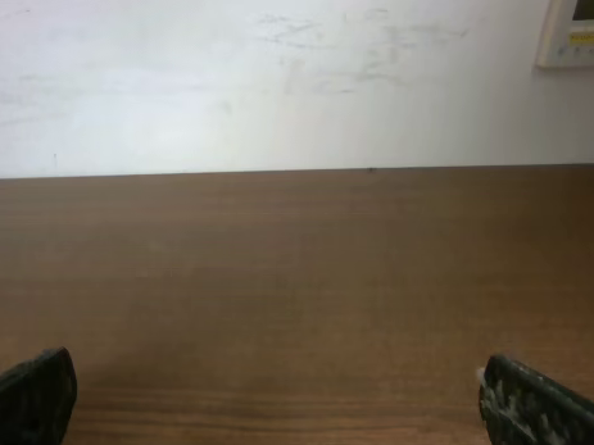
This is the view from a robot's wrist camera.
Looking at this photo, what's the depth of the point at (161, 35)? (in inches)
Close to 20.9 inches.

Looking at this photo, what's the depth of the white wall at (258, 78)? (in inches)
Close to 22.2 inches.

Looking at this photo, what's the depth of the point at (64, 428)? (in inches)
Close to 3.5 inches.

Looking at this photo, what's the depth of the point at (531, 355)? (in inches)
Close to 12.5 inches.

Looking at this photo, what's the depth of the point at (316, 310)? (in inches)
Close to 14.3 inches.

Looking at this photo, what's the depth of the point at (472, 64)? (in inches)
Close to 22.1 inches.

